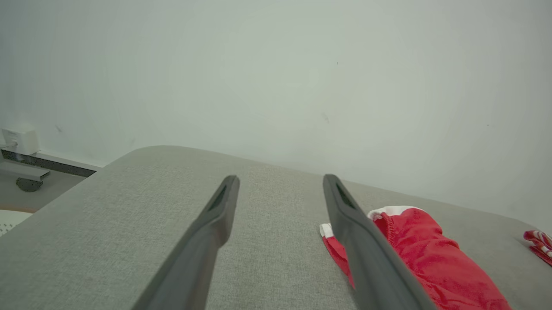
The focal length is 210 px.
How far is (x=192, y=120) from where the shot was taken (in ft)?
2.188

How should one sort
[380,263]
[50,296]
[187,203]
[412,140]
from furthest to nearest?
[412,140]
[187,203]
[50,296]
[380,263]

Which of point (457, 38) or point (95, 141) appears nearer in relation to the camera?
point (457, 38)

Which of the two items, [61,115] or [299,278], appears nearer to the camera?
[299,278]

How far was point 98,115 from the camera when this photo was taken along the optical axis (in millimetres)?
689

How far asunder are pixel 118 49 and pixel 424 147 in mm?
973

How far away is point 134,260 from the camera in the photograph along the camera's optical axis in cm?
20.5

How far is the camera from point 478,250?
1.003 ft

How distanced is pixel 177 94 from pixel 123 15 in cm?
23.9

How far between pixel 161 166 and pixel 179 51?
14.98 inches

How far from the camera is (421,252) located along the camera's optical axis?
0.226 meters

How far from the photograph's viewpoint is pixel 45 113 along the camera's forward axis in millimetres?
703

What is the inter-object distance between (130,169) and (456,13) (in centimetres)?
81.9

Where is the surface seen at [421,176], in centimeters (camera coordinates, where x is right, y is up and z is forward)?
(51.3, -9.8, 72.4)

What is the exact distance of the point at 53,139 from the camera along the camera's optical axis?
0.759 metres

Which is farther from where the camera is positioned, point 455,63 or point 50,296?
point 455,63

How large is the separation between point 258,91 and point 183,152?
0.970 ft

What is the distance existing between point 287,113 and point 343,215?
57.7 centimetres

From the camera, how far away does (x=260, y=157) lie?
2.310 ft

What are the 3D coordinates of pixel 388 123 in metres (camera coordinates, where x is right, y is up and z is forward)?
(0.353, 0.078, 0.646)

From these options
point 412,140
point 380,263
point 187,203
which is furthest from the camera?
point 412,140

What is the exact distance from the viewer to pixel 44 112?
2.296 ft

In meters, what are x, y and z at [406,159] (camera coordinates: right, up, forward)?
(0.443, -0.036, 0.697)
